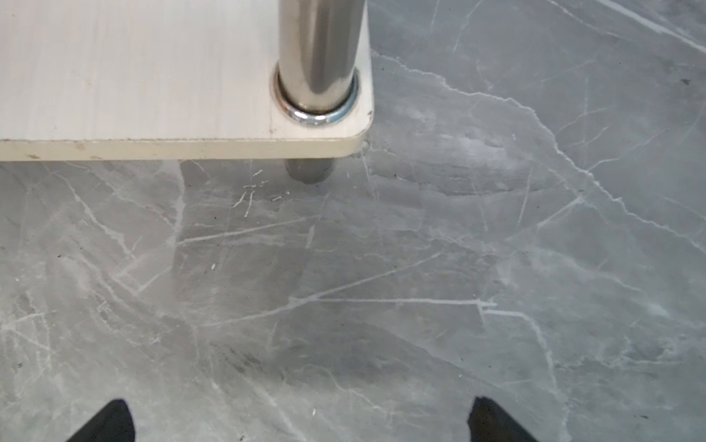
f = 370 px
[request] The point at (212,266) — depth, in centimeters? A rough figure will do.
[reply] 17 cm
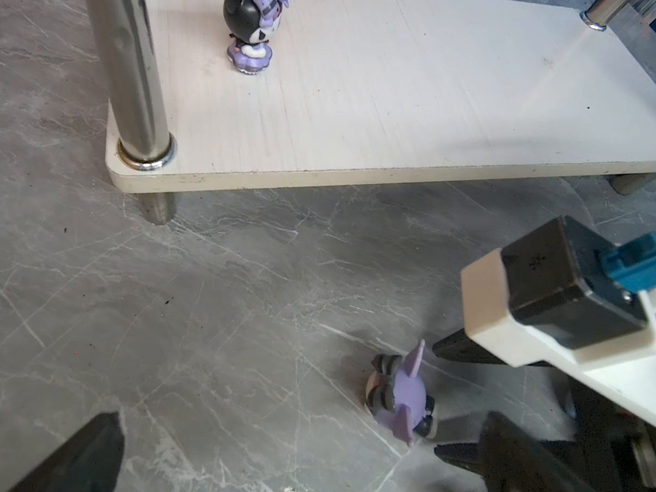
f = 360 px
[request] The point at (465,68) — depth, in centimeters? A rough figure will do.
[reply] 31 cm
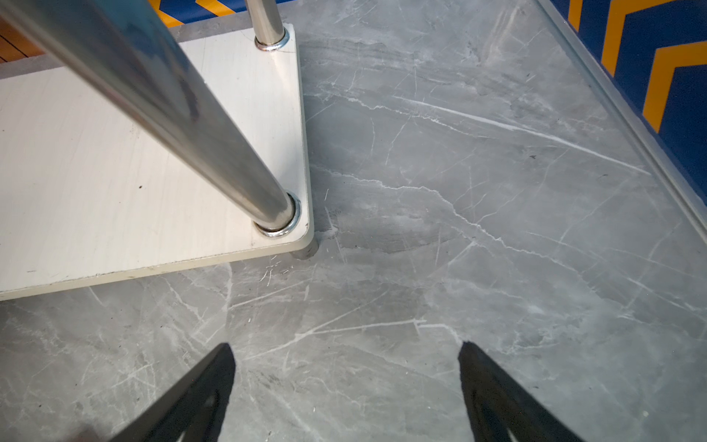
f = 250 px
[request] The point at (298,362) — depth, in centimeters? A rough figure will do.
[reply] 18 cm
